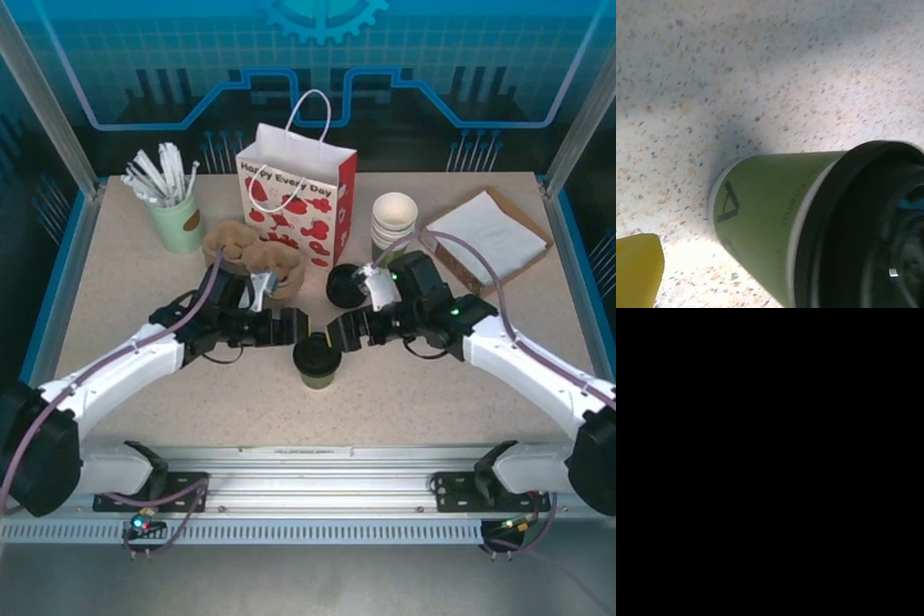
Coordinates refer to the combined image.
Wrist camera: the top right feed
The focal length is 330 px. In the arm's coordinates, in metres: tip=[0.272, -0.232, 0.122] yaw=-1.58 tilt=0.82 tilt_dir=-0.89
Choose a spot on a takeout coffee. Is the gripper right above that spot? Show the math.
Takeout coffee: at (775, 224)
Where the gripper would land: (668, 195)
Error right in the image ≈ 0.014 m
Error up in the image ≈ 0.000 m
Image right, in the arm's axes = (cos(yaw), sin(yaw)) = (cos(-1.58), sin(-1.58)) = (-0.009, -1.000)
Image up, in the arm's axes = (-sin(yaw), cos(yaw)) = (1.000, -0.009)
Move = error right * image right + error up * image up = 0.014 * (-0.009, -1.000) + 0.000 * (1.000, -0.009) = (0.000, -0.014) m
Target = tip + move = (0.272, -0.232) + (0.000, -0.014) = (0.272, -0.246) m
Distance to move = sqrt(0.000^2 + (-0.014)^2) = 0.014 m
Lined up (within 0.02 m)? 0.014 < 0.02, so yes
